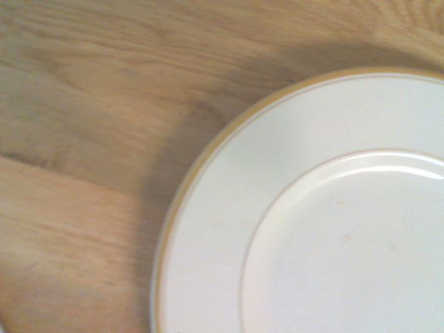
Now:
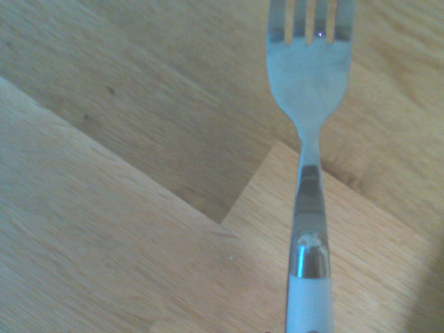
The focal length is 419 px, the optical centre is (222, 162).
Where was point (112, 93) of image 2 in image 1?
out of view
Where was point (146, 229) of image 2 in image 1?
out of view
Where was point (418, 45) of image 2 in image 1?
[62, 42]
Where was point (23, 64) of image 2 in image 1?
out of view
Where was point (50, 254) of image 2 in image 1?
out of view
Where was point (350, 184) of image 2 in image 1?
[45, 166]
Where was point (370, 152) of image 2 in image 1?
[53, 137]
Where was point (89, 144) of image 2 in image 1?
out of view
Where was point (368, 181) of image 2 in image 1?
[59, 161]
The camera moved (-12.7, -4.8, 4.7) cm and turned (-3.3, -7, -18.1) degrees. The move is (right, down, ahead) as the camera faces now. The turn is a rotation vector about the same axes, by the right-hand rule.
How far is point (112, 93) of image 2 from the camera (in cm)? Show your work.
In image 1: out of view, so can't triangulate
Estimated depth ≈ 20.5 cm
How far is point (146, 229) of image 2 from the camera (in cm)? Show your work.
In image 1: out of view, so can't triangulate
Estimated depth ≈ 20.8 cm
